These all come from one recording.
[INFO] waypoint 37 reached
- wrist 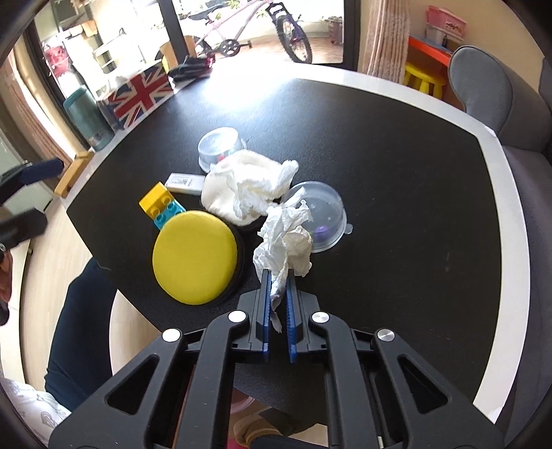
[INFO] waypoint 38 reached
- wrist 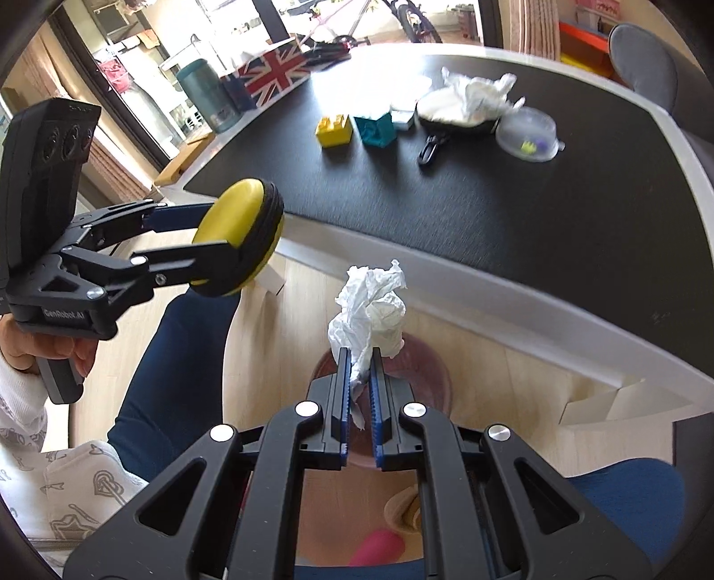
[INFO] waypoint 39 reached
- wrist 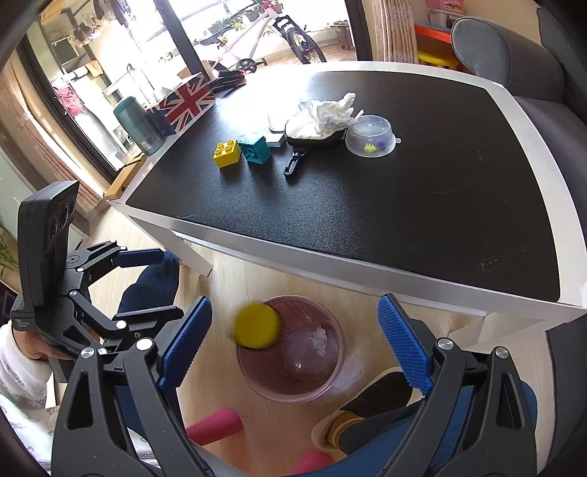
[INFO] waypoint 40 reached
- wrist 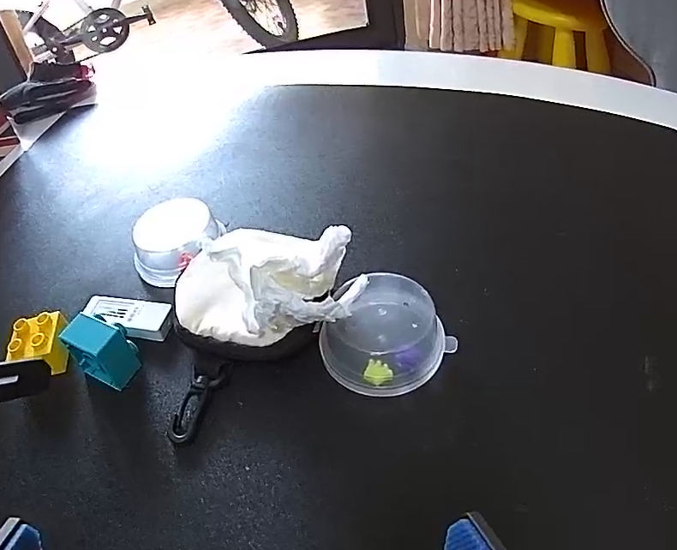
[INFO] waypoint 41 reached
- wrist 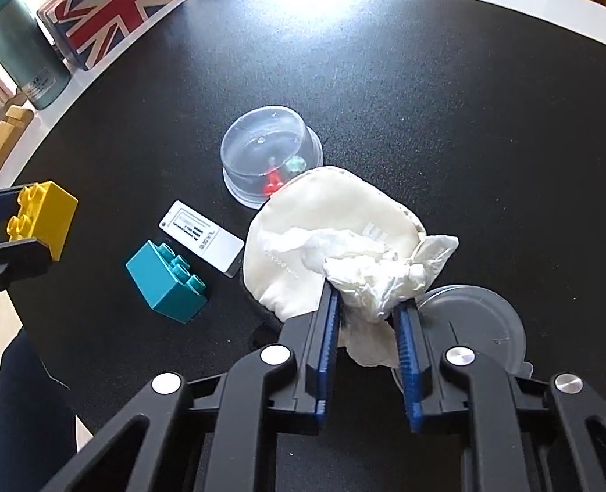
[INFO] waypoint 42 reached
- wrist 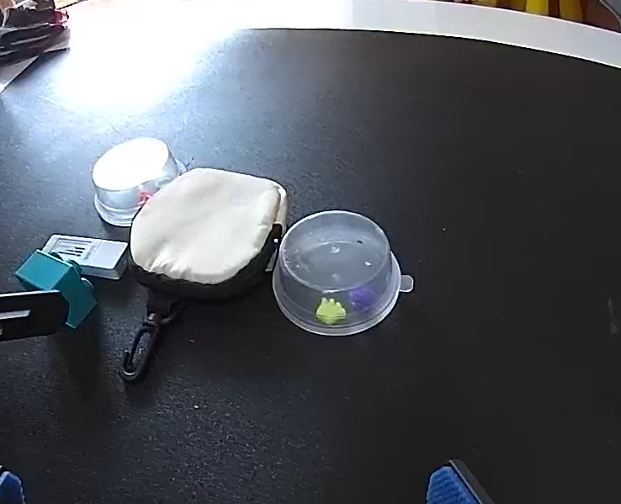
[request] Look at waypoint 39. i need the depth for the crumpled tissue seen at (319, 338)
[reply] 53.8 cm
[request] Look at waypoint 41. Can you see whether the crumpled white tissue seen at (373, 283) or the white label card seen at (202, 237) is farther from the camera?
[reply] the white label card
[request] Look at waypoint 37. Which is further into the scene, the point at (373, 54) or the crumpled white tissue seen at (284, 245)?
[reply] the point at (373, 54)
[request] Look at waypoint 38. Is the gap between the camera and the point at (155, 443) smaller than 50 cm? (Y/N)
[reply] Y
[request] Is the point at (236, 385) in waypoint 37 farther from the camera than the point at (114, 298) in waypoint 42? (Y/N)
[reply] N
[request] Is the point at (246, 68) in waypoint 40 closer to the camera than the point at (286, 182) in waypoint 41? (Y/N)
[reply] N
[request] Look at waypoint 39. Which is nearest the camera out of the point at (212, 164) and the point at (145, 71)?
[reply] the point at (212, 164)
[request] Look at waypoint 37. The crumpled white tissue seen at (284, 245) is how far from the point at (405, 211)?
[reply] 13.8 cm
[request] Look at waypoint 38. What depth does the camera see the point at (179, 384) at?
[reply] 30.7 cm
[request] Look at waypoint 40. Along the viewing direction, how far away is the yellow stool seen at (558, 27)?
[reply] 116.3 cm
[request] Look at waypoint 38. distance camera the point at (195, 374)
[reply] 33.9 cm
